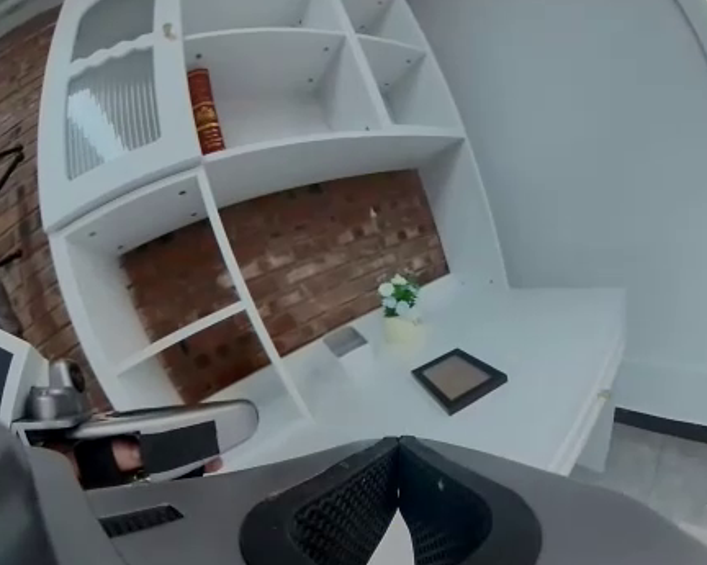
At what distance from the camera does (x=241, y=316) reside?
67.9 cm

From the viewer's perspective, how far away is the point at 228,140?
2.065 feet

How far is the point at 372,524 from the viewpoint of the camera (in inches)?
2.65

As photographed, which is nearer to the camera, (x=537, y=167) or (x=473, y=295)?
(x=537, y=167)

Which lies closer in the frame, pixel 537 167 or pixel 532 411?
pixel 532 411

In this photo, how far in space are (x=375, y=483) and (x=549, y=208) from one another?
0.762 meters

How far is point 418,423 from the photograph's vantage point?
32.0 cm

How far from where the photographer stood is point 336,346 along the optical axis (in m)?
0.623

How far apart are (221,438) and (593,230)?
794 mm

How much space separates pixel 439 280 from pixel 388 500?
860 millimetres

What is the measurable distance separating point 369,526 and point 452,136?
0.829 metres

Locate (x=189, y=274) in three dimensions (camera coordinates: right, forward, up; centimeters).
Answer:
(-44.6, 63.5, 3.2)

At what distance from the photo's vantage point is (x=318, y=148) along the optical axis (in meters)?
0.514

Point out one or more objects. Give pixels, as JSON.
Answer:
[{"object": "red bottle", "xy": [205, 108]}]

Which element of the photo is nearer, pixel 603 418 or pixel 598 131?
pixel 598 131

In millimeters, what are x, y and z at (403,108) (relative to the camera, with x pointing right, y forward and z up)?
(153, 795, 623)

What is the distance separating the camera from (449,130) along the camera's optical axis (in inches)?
25.23

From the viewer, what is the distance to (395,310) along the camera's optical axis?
595 mm
